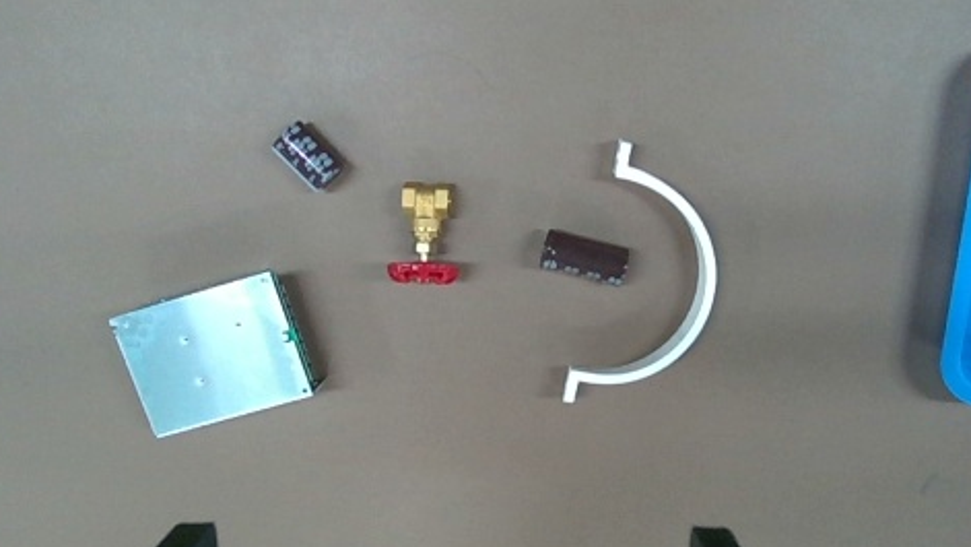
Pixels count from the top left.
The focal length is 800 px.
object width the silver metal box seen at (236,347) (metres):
0.095
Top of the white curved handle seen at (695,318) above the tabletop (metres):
0.026
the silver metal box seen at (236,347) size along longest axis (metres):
0.133
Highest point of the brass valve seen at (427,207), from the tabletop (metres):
0.026
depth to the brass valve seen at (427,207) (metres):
0.581
